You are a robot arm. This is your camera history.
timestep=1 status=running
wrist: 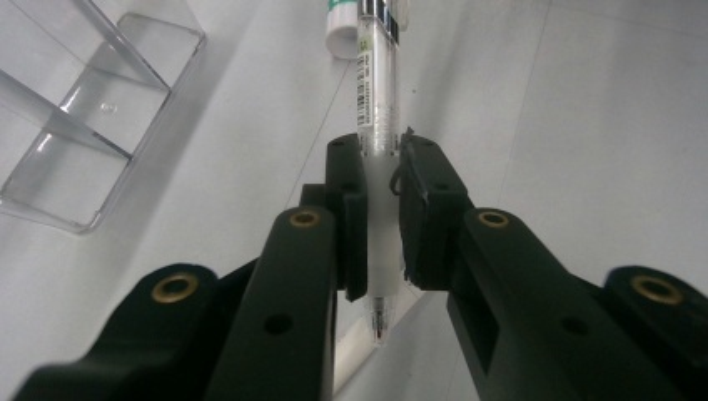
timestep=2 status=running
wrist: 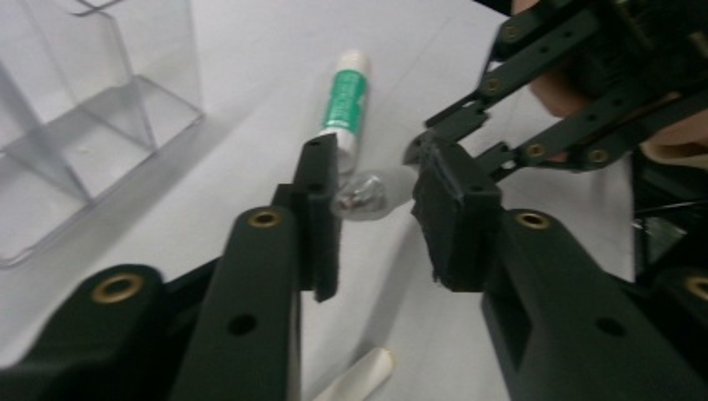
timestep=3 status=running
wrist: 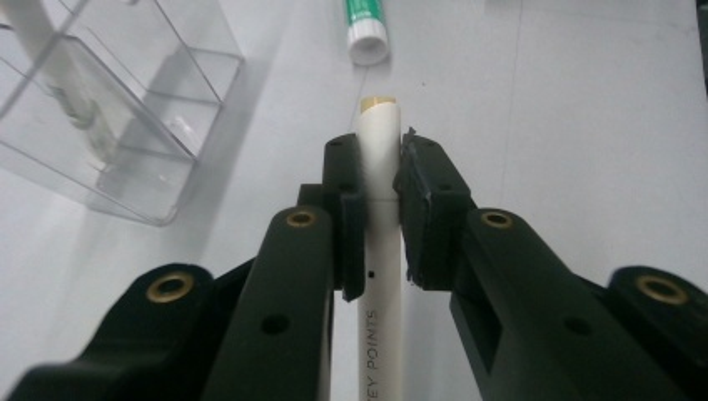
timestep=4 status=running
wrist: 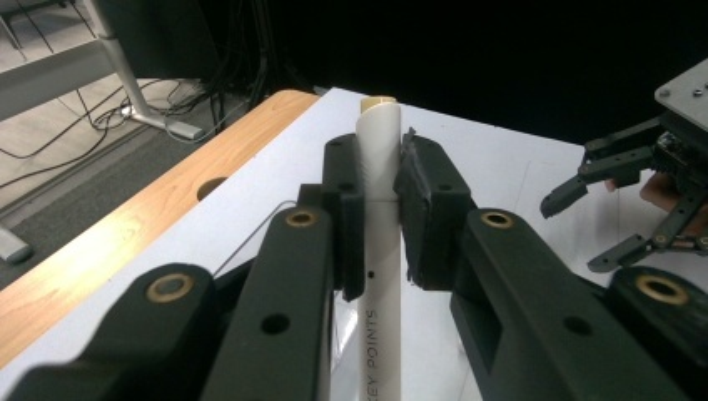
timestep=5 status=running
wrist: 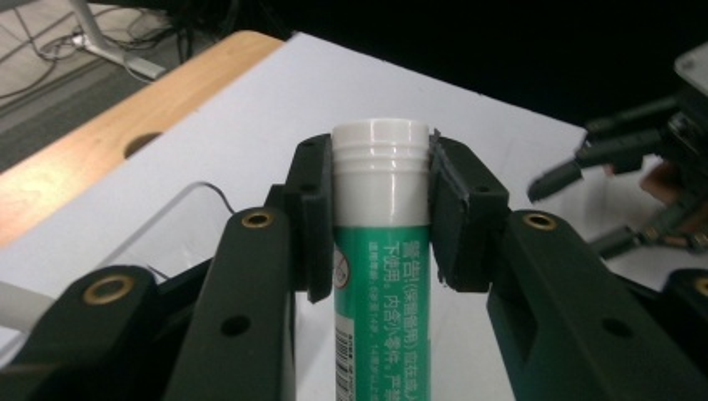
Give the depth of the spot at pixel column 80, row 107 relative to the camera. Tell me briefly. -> About 51.0 inches from the camera.
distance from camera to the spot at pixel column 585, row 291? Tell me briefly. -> 2.2 inches.
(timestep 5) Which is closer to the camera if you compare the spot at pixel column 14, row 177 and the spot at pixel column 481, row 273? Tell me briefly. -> It looks like the spot at pixel column 481, row 273 is nearer.
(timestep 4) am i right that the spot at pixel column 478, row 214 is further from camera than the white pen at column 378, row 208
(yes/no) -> No.
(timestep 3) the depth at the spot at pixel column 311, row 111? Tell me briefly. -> 8.9 inches or so.
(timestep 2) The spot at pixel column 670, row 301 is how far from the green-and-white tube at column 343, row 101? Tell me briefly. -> Around 7.4 inches, point to point.
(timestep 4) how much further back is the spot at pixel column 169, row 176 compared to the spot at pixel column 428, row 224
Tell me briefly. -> The spot at pixel column 169, row 176 sits 14.4 inches further back.
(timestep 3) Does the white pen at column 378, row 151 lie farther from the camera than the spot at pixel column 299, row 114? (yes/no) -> No.
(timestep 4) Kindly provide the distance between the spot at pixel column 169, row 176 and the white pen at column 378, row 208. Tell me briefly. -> approx 16.6 inches
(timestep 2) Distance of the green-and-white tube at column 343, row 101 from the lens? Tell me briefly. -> It's 8.8 inches away.
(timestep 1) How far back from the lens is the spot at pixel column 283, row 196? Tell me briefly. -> Approximately 6.8 inches.
